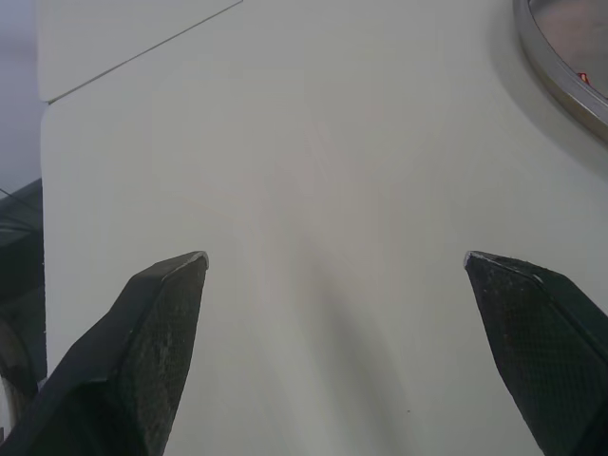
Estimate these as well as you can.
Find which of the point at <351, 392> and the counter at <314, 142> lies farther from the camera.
The counter at <314, 142>
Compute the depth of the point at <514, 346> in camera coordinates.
Roughly 3 inches
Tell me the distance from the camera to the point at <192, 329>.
Roughly 3 inches
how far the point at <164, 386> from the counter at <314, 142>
Roughly 7 inches
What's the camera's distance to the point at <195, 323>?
Roughly 4 inches
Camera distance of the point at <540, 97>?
Roughly 7 inches
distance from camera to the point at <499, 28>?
Roughly 8 inches
